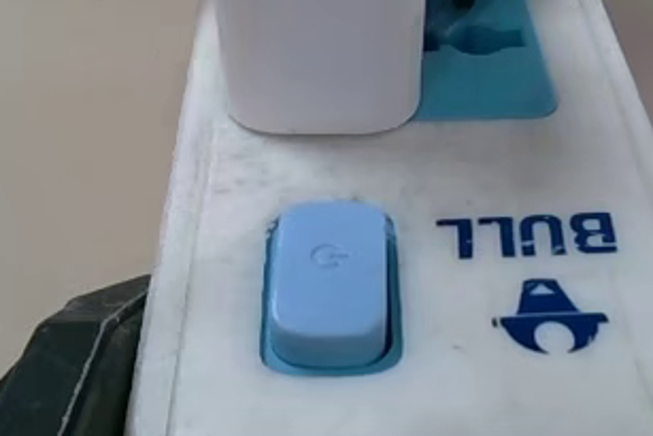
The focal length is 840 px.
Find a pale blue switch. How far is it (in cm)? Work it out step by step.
Pixel: (328, 249)
Endpoints: (269, 286), (388, 286)
Apparent size = 388 - 269 = 119 px
True size ≈ 1.1 cm
Distance from the camera = focal length · true size / apparent size = 840 · 1.1 / 119 = 7.8 cm
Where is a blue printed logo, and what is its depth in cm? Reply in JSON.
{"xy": [545, 303], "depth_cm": 7.9}
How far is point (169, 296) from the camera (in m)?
0.08
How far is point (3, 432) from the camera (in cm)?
6.4
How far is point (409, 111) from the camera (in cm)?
9.6
